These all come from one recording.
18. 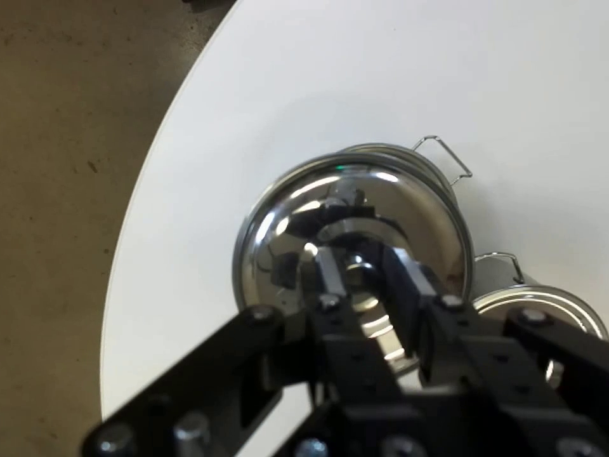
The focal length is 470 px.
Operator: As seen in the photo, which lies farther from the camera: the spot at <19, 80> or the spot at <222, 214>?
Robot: spot at <19, 80>
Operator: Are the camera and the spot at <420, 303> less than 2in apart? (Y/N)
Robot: N
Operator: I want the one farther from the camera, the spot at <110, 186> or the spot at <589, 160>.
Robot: spot at <110, 186>
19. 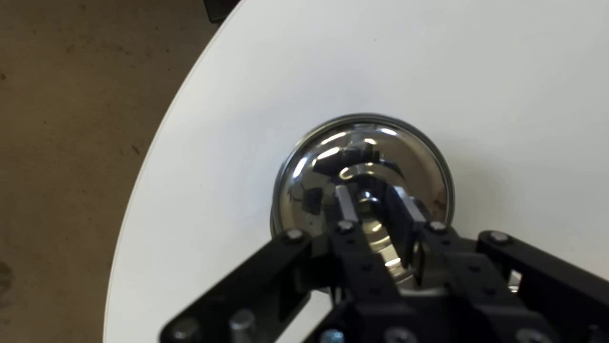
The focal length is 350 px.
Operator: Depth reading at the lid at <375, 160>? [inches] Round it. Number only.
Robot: 7
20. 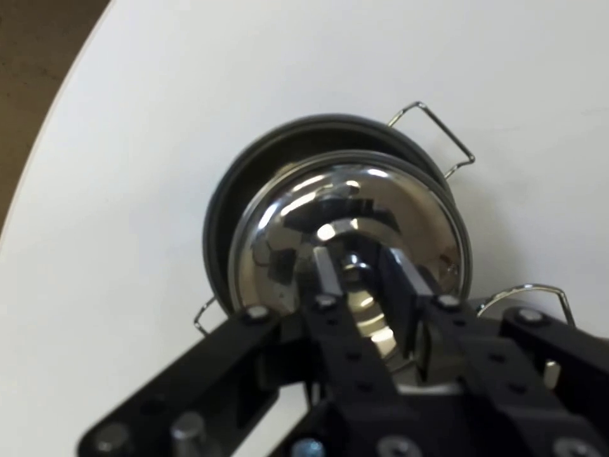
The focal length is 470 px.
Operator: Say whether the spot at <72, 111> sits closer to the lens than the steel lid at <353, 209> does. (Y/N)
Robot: N
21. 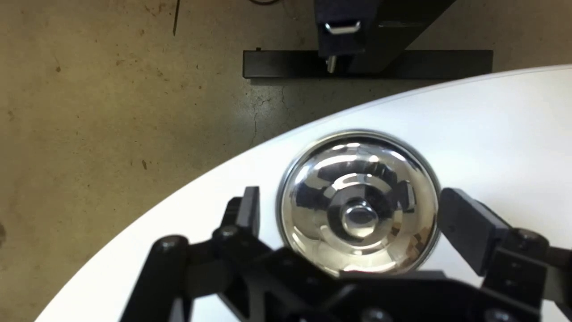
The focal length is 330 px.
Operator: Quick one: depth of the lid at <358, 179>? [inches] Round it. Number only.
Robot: 7
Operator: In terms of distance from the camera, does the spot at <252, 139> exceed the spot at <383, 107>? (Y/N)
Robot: Y
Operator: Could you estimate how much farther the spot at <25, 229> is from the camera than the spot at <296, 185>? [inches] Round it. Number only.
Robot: 35
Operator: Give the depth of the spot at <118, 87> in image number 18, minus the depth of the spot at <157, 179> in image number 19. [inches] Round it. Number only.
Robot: 29
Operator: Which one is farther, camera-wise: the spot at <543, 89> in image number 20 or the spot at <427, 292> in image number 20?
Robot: spot at <543, 89> in image number 20
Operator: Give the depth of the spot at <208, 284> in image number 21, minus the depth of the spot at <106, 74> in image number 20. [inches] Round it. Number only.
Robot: -4
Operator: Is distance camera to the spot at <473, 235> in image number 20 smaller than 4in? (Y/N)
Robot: N
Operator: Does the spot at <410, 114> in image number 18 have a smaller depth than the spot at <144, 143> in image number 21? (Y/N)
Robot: Y
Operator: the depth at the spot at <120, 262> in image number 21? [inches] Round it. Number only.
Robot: 8
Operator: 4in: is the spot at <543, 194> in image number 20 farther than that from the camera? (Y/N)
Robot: Y
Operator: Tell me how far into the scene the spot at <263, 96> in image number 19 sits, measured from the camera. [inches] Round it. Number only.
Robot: 9
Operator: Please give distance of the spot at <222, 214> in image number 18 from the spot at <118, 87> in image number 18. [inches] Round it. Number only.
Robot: 32
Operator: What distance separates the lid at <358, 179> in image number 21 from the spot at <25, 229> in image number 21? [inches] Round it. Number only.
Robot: 50
